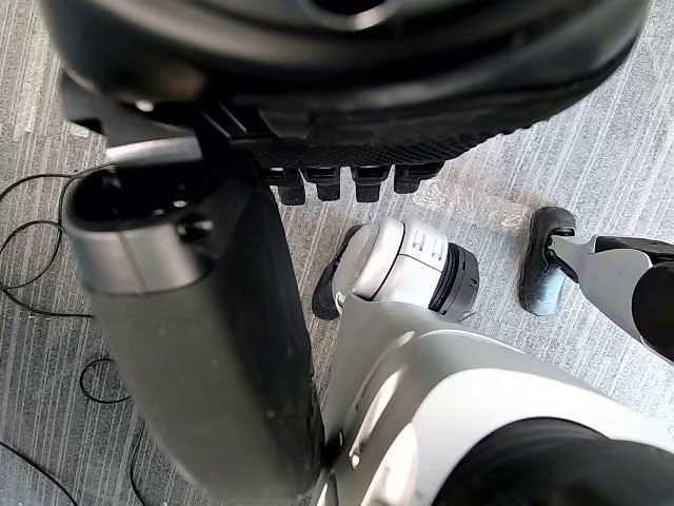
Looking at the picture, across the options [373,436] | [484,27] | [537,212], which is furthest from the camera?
[537,212]

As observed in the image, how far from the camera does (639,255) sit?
34.3 centimetres

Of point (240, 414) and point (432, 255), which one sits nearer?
point (240, 414)

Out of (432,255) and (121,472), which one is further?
(121,472)

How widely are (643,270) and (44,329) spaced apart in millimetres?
1001

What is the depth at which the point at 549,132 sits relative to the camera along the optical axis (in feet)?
1.894

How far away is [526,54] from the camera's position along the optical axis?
0.042 meters

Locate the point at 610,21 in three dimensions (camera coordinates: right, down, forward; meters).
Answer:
(0.034, -0.030, 0.041)

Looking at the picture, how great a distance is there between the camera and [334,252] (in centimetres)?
61.9

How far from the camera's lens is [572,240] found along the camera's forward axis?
19.85 inches

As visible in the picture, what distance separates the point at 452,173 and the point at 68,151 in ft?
2.385

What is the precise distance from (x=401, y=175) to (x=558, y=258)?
1.721 feet

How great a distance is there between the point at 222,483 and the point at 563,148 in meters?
0.706

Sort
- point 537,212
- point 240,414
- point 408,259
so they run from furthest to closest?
point 537,212, point 408,259, point 240,414

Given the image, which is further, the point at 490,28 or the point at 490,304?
the point at 490,304

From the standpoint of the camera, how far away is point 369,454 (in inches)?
3.38

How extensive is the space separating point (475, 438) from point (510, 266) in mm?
608

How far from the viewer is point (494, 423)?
0.077 m

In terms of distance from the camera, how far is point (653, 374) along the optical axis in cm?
63.1

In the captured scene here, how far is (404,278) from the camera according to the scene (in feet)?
0.801

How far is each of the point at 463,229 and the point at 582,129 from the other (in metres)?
0.267

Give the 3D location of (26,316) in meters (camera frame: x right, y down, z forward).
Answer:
(-0.660, 0.121, 0.672)

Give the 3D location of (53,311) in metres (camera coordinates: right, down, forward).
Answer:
(-0.597, 0.109, 0.666)
